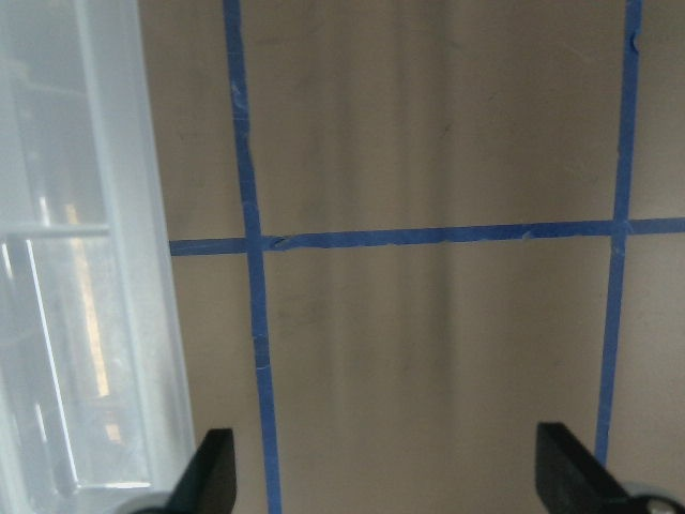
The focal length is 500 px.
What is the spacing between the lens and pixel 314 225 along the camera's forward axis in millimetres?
315

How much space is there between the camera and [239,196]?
1.013 ft

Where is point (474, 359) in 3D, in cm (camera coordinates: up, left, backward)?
(-6.9, -9.0, -34.3)

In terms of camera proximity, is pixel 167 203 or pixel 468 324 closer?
pixel 167 203

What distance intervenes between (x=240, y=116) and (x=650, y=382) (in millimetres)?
334

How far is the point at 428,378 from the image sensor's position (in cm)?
34.5

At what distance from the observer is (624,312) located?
1.110 feet

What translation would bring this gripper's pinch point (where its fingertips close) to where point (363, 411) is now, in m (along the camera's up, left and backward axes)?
(-0.050, -0.001, -0.189)

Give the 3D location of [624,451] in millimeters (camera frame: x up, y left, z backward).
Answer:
(-142, -207, -365)

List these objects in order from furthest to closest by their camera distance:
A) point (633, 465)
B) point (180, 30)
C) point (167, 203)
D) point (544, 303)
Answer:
point (633, 465) > point (544, 303) > point (167, 203) > point (180, 30)

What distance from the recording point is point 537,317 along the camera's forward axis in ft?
1.105

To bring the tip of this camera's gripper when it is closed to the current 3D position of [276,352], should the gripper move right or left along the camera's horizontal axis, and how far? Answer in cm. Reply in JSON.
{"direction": "left", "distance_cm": 5.8}

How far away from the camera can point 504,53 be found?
0.294 meters

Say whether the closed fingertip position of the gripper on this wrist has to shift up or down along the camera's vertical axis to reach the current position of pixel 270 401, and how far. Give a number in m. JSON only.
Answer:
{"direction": "down", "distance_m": 0.041}

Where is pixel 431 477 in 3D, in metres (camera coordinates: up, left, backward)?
(-0.160, -0.065, -0.365)

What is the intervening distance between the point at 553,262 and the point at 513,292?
0.107 feet

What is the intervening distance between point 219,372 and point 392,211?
0.520 feet

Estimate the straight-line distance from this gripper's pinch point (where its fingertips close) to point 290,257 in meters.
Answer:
0.176

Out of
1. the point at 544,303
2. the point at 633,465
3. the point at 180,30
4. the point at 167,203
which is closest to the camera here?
the point at 180,30

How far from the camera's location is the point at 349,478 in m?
0.362

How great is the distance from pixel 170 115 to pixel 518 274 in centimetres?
24.1

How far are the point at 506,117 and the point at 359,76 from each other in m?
0.094

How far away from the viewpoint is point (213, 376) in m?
0.338

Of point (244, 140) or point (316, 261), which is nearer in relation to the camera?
point (244, 140)

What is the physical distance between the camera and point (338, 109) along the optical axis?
29.8 centimetres

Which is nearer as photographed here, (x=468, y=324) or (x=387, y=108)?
(x=387, y=108)

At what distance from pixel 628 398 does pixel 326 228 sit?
0.815ft
